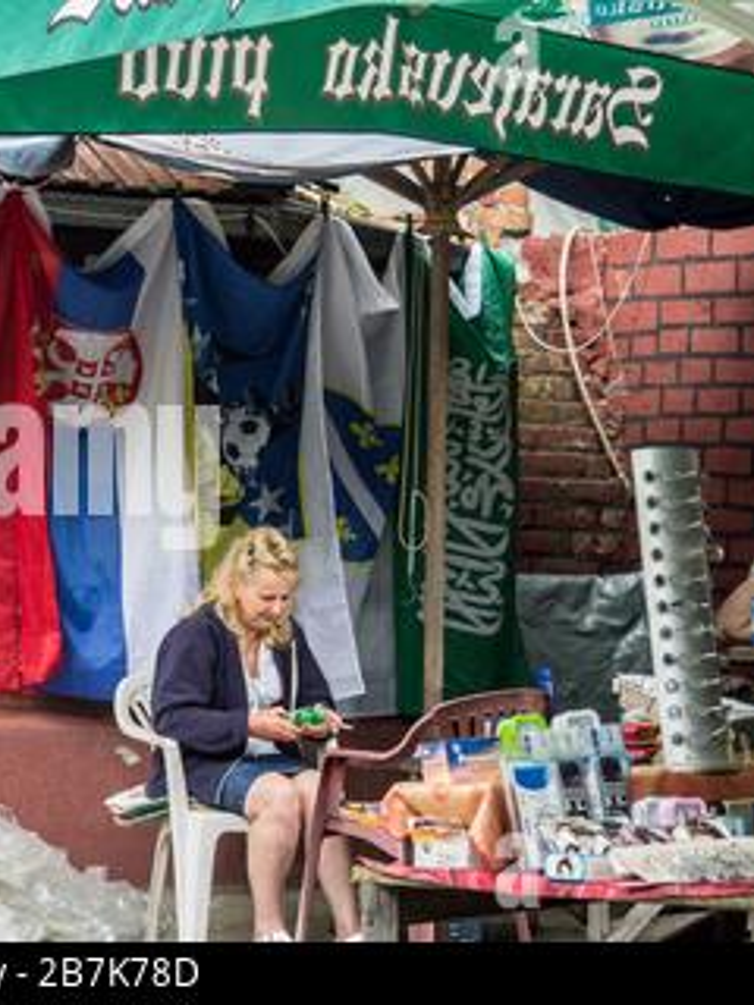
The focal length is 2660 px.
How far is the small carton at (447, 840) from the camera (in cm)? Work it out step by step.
Edge pixels: (408, 843), (473, 844)
Physical size: about 18.1 cm
Size in pixels = sqrt((473 - 408)^2 + (844 - 843)^2) = 65 px
Depth = focal length * physical size / size in pixels = 2660 * 18.1 / 65 = 740.7 cm
